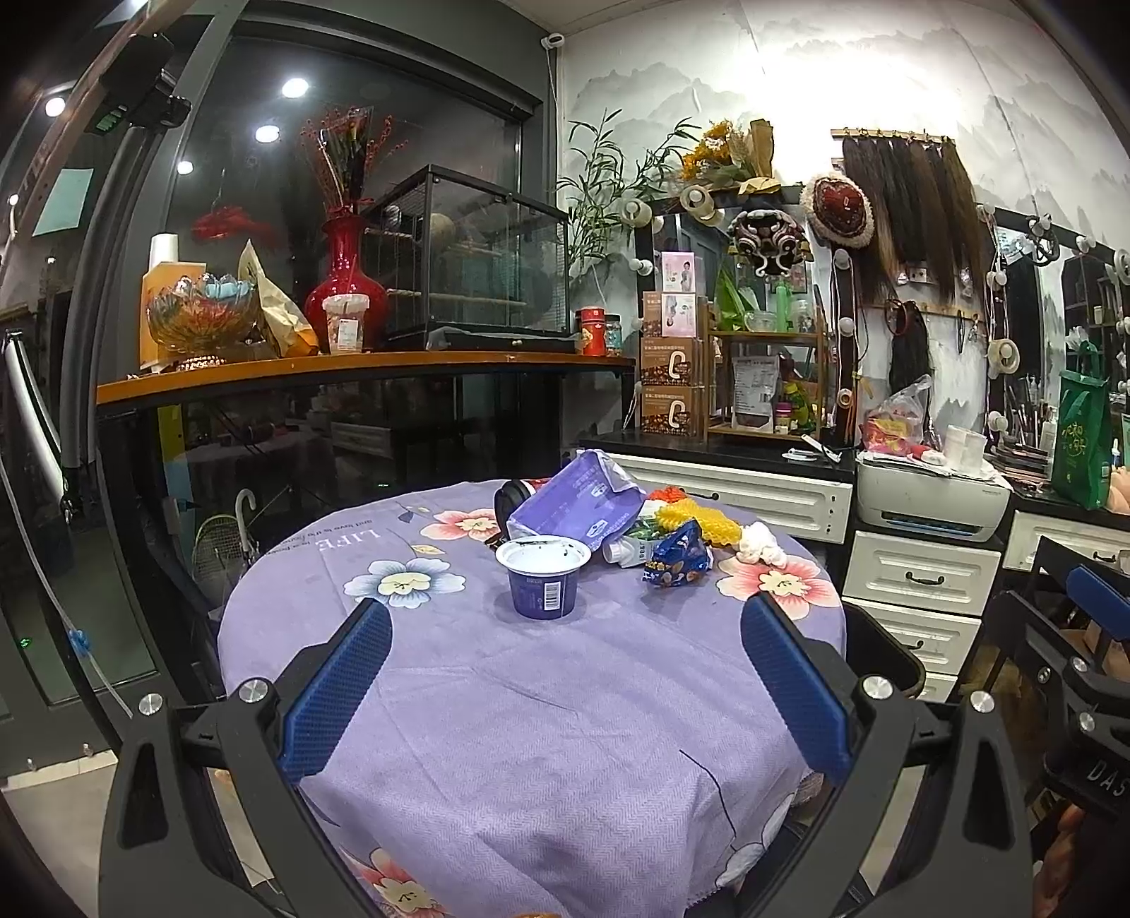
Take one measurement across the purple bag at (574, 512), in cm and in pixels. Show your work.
Real size ≈ 9.9 cm
Opposite edges: (547, 481), (601, 543)
Size in pixels = √((601 - 547)² + (543 - 481)²) = 82 px
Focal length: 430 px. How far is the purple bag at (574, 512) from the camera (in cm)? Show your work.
Distance = focal length × real size / size in pixels = 430 × 9.9 / 82 = 51.9 cm
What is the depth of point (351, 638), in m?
0.089
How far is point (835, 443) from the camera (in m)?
1.073
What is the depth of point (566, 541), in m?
0.440
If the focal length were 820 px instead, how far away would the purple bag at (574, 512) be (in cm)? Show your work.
Distance = focal length × real size / size in pixels = 820 × 9.9 / 82 = 99.0 cm
